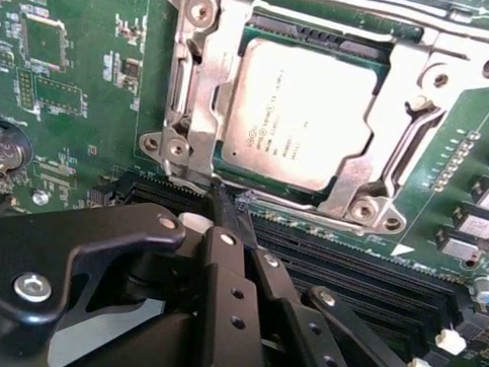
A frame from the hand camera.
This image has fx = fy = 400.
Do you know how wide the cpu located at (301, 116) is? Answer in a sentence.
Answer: In reality, the cpu located at (301, 116) is 4.3 cm wide.
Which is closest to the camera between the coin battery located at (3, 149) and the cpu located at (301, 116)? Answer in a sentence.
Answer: Comparing the coin battery located at (3, 149) with the cpu located at (301, 116), the nearer to the camera is the cpu.
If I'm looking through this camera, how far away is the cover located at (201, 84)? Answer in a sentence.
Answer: In camera coordinates, the cover located at (201, 84) has a depth of 12.8 cm.
